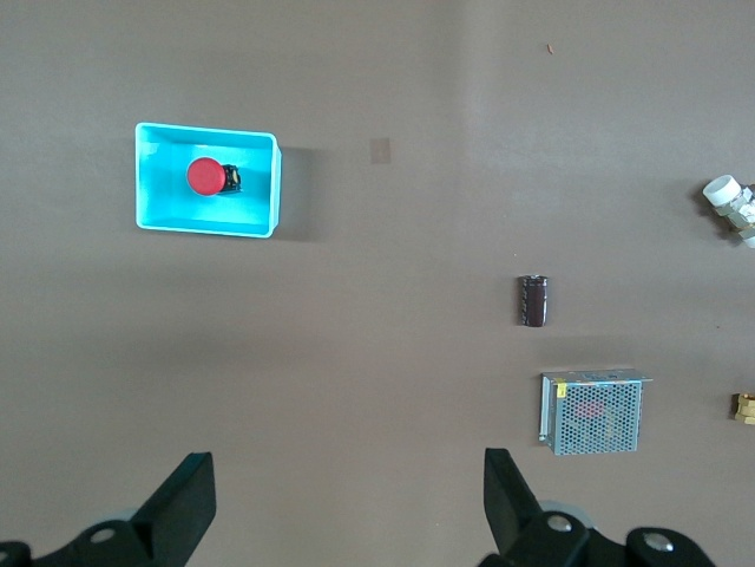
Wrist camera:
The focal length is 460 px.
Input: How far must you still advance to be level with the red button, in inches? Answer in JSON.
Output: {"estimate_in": 12.6}
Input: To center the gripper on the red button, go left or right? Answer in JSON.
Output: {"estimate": "left"}
